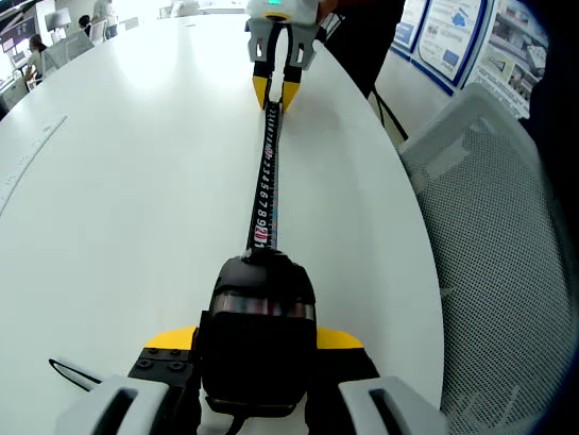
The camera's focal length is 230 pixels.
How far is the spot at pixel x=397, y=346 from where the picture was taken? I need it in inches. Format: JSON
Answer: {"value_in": 6.0}
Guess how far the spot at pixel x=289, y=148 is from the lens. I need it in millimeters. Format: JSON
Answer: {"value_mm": 250}
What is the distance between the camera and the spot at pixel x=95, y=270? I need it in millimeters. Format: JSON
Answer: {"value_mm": 129}
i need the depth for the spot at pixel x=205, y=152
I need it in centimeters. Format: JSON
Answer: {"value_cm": 22.2}
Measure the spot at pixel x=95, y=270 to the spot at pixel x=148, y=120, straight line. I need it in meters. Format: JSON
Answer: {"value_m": 0.210}
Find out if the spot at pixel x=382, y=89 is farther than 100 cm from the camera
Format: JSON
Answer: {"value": true}
